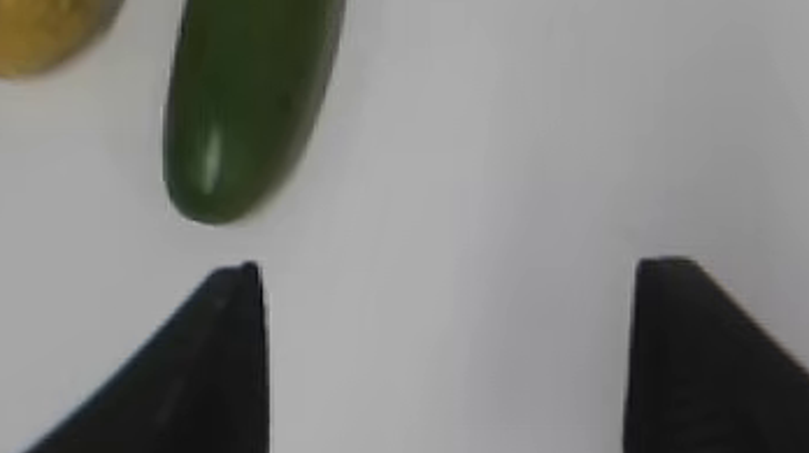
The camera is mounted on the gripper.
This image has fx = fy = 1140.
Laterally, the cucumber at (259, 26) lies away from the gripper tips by 5.6 cm to the left.
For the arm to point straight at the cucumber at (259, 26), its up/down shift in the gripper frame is 5.7 cm down.
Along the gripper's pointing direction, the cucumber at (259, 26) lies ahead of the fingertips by 24.8 cm.
